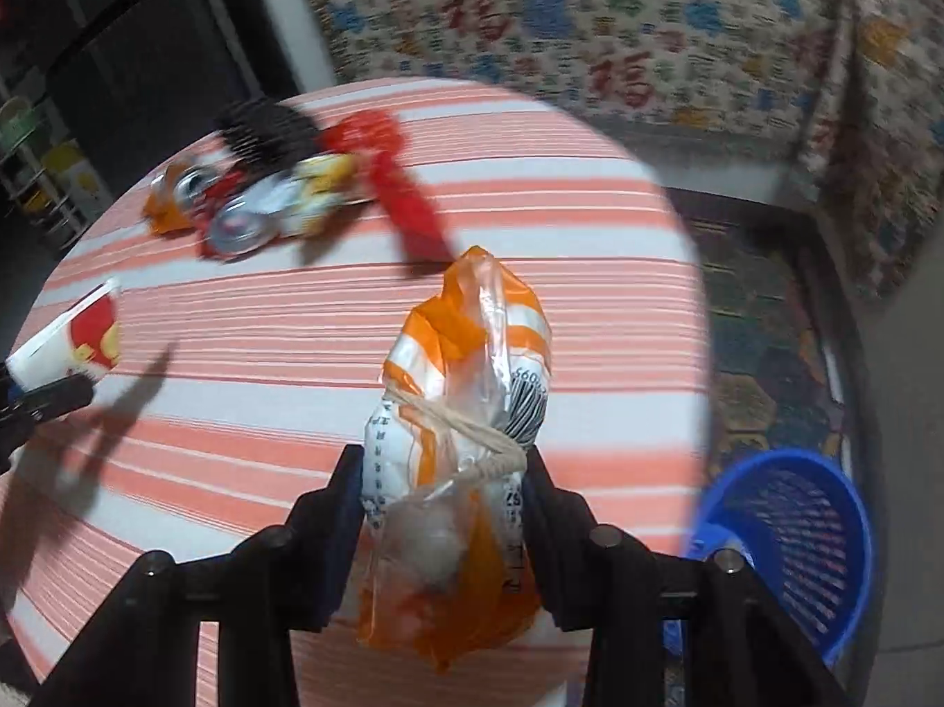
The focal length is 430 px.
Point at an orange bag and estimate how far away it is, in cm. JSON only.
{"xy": [459, 411], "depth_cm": 11.9}
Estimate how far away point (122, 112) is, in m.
0.762
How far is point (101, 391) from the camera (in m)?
0.245
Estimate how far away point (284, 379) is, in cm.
21.9
